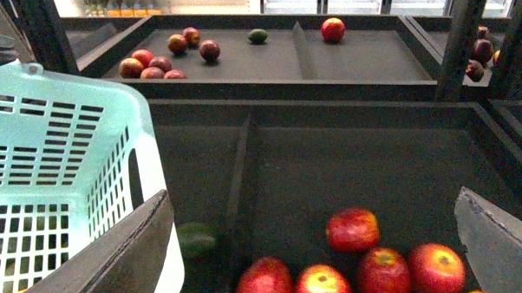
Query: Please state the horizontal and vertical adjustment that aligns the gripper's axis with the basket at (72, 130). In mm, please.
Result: 264 millimeters to the left, 153 millimeters down
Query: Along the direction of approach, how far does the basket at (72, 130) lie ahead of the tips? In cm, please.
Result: Approx. 28.6 centimeters
